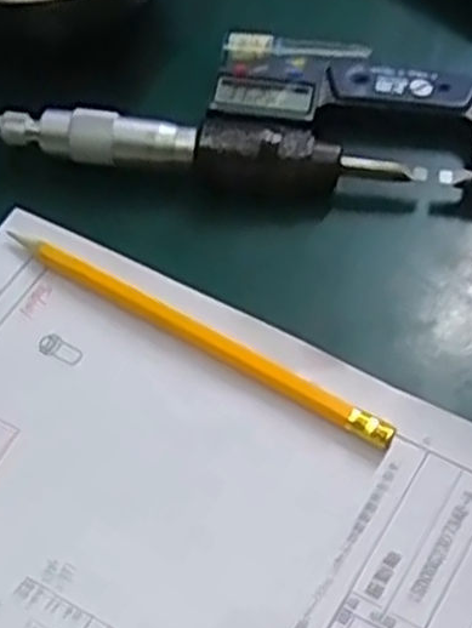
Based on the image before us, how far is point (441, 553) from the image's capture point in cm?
26.2

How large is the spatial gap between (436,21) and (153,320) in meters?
0.177

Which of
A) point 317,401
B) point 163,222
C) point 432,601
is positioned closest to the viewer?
point 432,601

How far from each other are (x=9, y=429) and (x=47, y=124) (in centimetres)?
11.3

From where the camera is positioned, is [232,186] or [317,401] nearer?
[317,401]

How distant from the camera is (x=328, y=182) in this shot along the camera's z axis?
33.0cm

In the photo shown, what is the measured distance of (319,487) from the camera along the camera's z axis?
10.83 inches

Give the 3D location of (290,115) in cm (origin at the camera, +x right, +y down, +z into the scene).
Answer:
(1.9, -6.8, 33.2)

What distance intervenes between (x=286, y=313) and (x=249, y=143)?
6.1cm

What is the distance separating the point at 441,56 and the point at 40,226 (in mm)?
177

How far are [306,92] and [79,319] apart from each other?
0.115 meters

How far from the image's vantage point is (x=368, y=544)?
10.41 inches

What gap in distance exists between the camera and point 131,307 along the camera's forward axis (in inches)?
12.18

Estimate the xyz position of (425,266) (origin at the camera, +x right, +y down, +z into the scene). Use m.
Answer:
(0.065, -0.016, 0.319)

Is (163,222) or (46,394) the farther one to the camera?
(163,222)

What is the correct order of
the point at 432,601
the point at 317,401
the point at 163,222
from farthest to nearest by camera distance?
1. the point at 163,222
2. the point at 317,401
3. the point at 432,601

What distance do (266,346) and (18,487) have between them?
92 millimetres

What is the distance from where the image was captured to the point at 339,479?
0.277 m

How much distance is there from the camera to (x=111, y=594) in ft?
0.852

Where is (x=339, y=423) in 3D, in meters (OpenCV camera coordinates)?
(0.033, 0.035, 0.284)

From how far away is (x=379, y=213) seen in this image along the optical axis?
33.3cm

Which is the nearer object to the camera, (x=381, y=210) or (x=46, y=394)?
(x=46, y=394)

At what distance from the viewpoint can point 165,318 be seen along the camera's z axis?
0.305 meters
